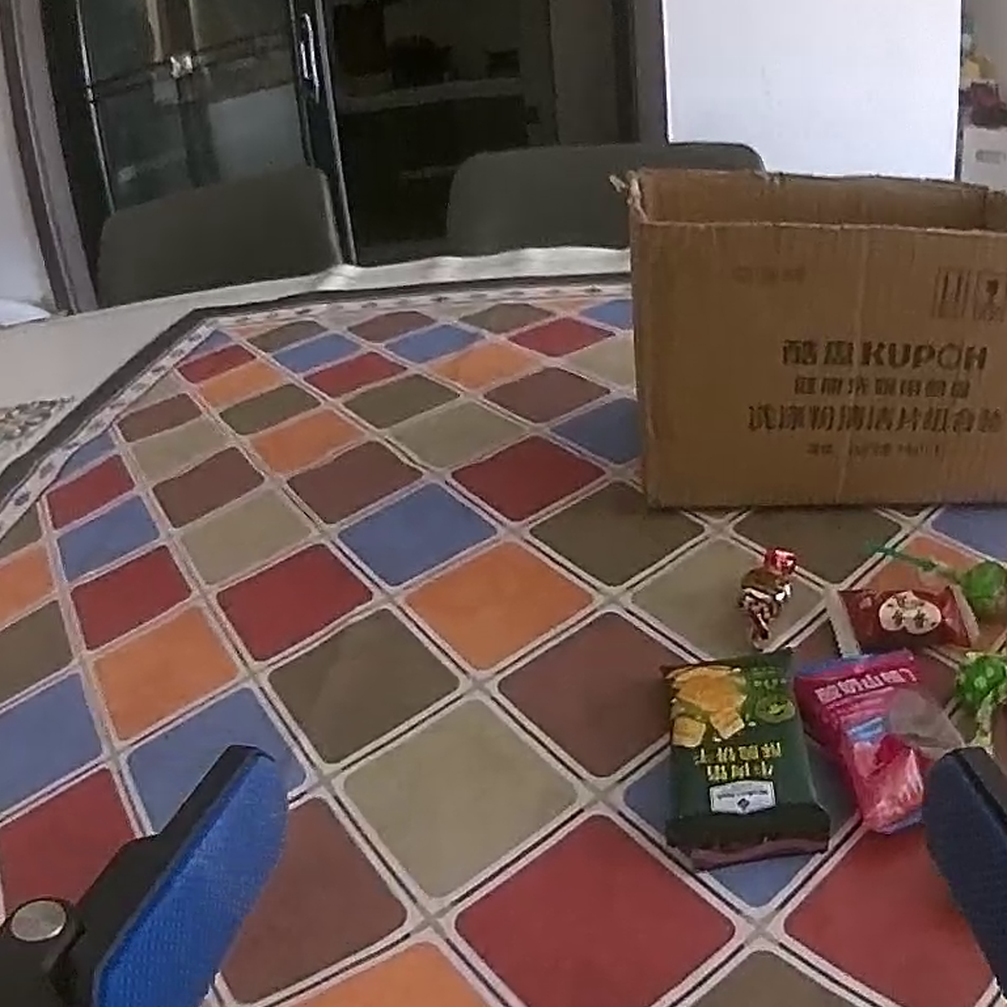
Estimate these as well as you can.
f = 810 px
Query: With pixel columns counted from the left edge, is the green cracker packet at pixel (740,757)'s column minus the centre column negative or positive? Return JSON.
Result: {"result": "positive"}
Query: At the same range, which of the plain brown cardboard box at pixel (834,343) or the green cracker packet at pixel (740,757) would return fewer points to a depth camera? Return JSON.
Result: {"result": "the green cracker packet"}
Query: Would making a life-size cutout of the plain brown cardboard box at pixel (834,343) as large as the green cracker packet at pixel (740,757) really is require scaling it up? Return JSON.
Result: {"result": "no"}
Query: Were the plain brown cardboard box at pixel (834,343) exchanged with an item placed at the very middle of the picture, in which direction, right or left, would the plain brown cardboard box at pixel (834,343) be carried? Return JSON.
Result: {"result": "left"}
